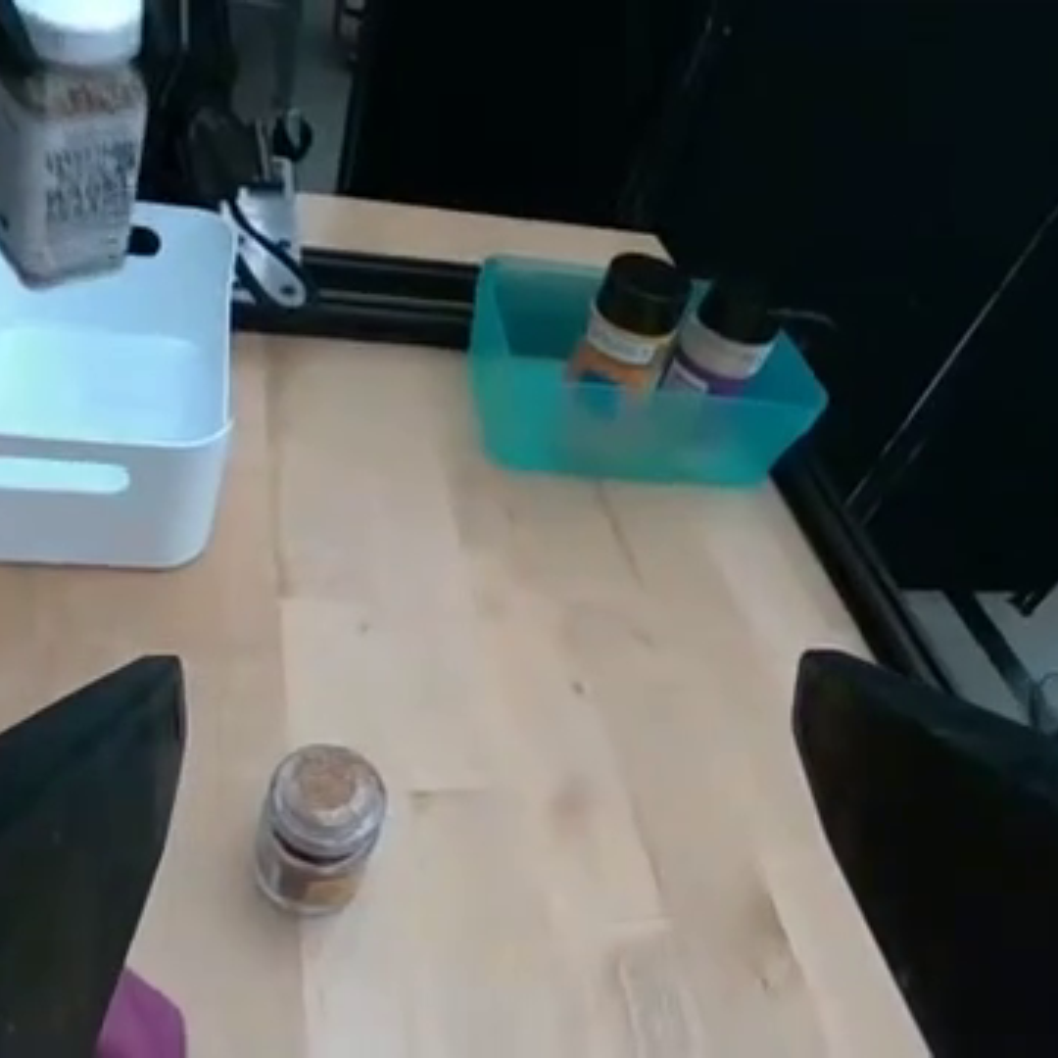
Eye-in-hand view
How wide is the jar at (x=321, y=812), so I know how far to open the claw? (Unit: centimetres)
Approximately 3.7 cm.

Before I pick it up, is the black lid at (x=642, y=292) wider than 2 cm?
Yes.

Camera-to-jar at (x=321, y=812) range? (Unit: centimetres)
Depth: 30.2 cm.

